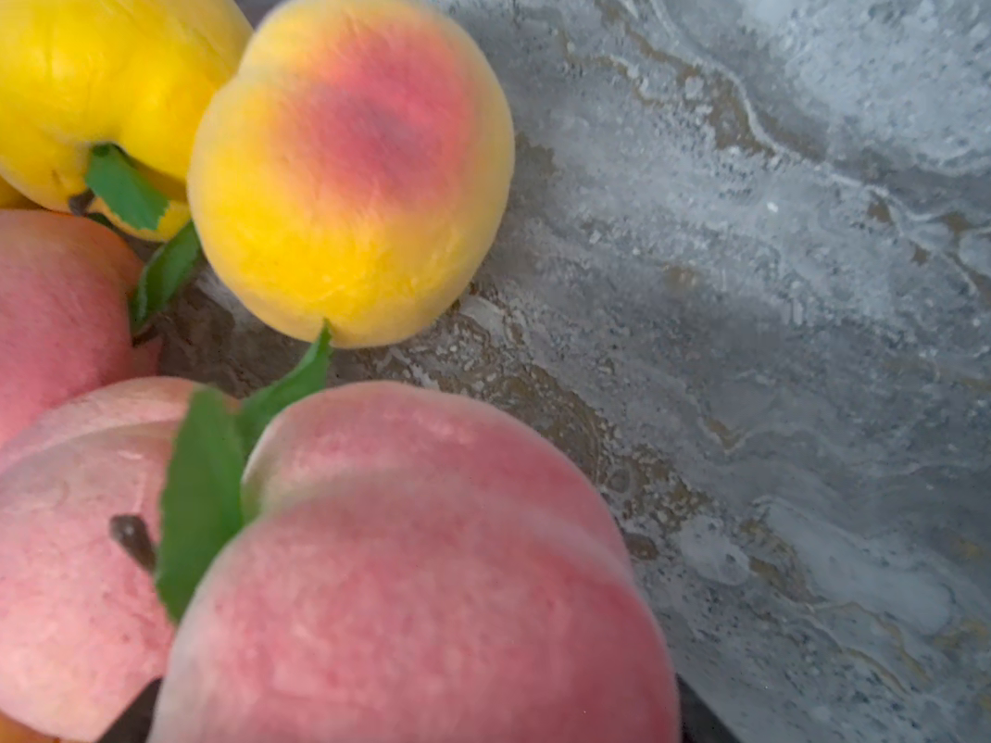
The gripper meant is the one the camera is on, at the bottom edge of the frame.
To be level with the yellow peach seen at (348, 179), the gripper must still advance 60 millimeters.
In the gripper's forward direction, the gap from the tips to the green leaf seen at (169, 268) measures 114 millimeters.
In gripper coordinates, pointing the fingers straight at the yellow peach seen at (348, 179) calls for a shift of 14 millimeters left and 63 millimeters up.
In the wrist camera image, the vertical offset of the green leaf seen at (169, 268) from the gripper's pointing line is 28 millimeters up.
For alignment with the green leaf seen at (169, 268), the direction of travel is left.
